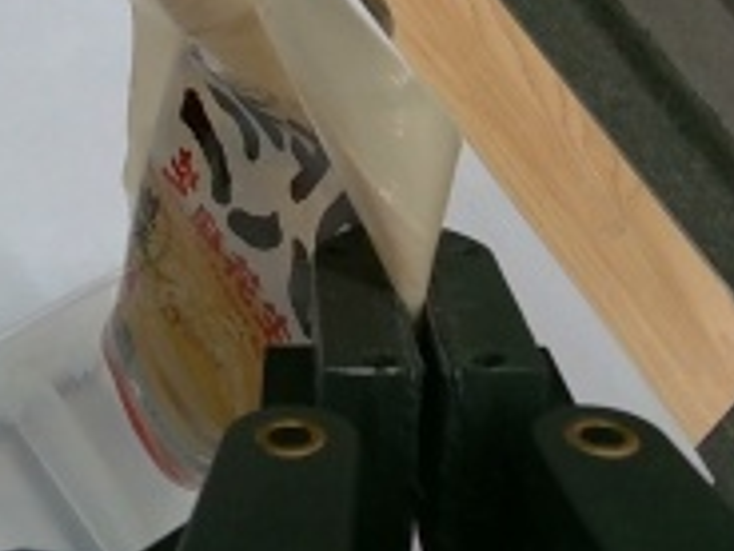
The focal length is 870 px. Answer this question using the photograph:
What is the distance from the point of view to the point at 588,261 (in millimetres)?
406

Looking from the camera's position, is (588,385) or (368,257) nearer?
(368,257)

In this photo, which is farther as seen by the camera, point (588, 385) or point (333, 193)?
point (588, 385)

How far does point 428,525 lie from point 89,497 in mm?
211

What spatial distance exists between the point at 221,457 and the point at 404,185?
1.52 inches

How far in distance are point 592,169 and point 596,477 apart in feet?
1.238

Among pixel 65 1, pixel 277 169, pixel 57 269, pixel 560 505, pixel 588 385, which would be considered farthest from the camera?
pixel 588 385

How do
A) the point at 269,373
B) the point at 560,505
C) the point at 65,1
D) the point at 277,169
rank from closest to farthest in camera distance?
the point at 560,505 < the point at 269,373 < the point at 277,169 < the point at 65,1

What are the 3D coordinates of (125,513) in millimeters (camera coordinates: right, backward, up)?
(-76, -272, -75)

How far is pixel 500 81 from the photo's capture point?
422 mm

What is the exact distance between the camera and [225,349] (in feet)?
0.509

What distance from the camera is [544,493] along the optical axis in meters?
0.069

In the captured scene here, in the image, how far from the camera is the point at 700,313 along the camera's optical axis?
16.62 inches

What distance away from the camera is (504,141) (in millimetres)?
410

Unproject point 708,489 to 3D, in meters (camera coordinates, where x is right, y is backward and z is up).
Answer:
(0.025, -0.066, -0.016)

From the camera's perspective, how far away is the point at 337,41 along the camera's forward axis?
0.095 meters

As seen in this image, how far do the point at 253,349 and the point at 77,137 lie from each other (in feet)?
0.633

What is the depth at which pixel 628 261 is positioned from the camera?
41.5cm

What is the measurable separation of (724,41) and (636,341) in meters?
1.253

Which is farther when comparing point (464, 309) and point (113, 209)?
point (113, 209)

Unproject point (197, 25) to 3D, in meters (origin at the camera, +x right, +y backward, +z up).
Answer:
(-0.019, -0.097, 0.029)

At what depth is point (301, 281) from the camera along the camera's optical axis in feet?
0.392

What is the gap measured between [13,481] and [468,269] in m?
0.212
